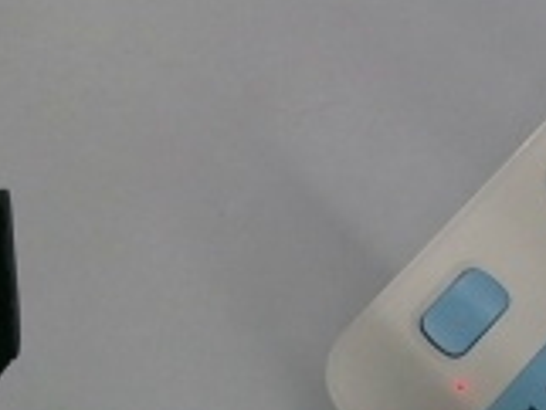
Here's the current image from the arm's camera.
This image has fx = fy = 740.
1. Does the camera see the rocker switch @ <466, 310> at a greater distance than the point at <76, 96>? (yes/no)
no
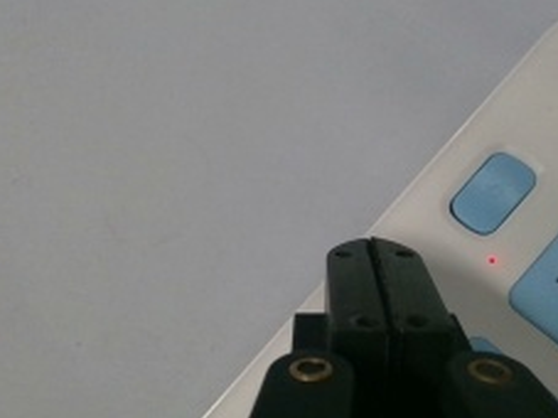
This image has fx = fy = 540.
2. Does the camera see the point at <517, 183> at a greater distance than the point at <20, 77>? (yes/no)
no
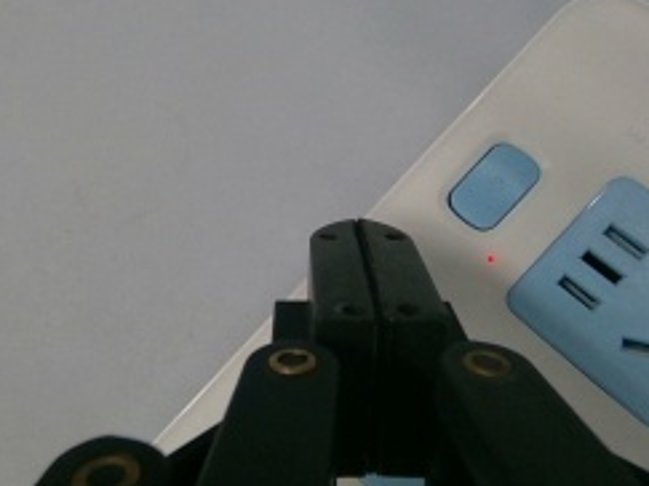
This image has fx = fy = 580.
3. Does the camera see the tiny red light @ <492, 257> at a greater distance than the point at <377, 279>? (yes/no)
yes
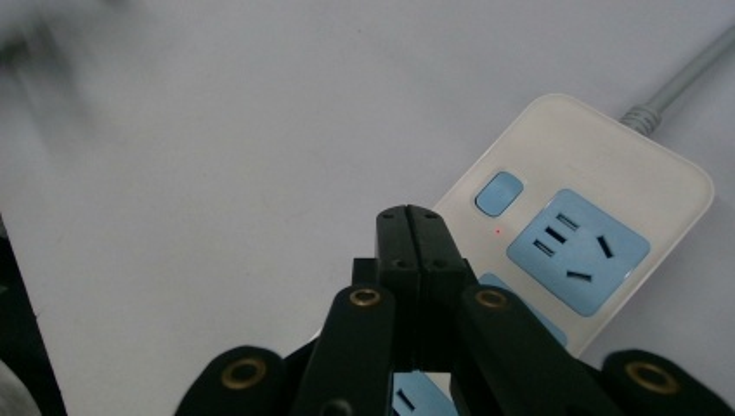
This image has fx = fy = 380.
4. Does the camera see the blue socket @ <578, 248> at a greater distance than the point at <132, 359>? (yes/no)
no
